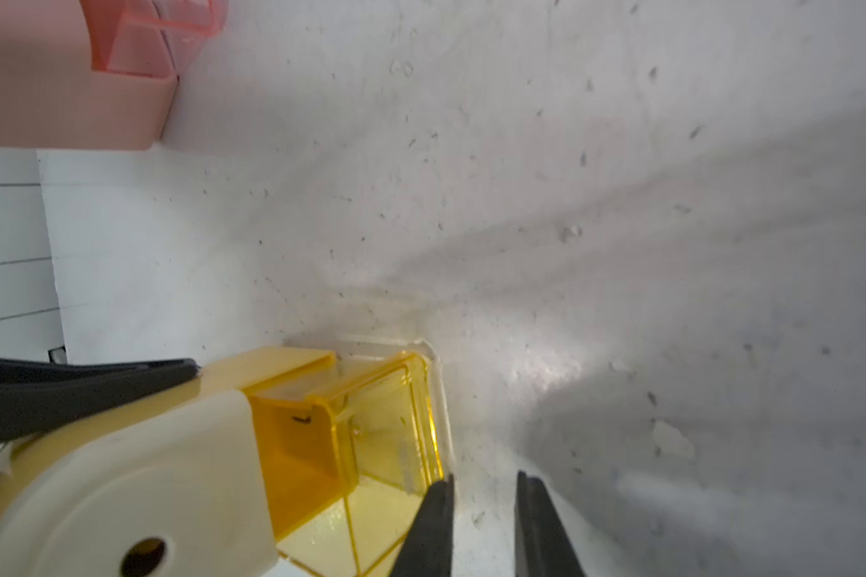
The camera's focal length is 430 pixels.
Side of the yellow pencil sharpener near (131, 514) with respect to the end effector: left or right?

Left.

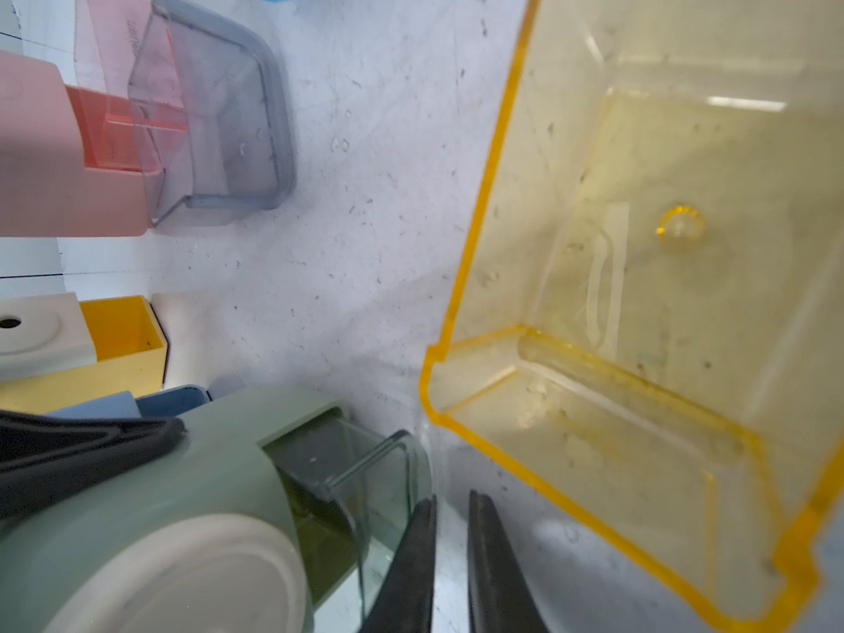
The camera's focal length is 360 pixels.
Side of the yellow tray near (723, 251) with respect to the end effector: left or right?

Right.

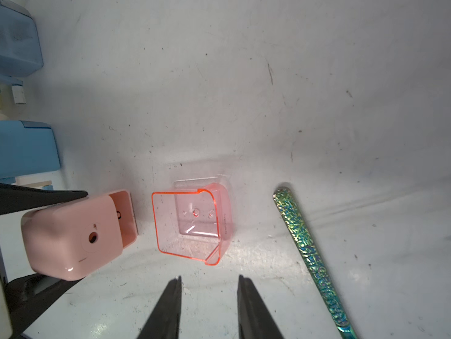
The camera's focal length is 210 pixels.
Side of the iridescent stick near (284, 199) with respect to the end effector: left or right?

Right.

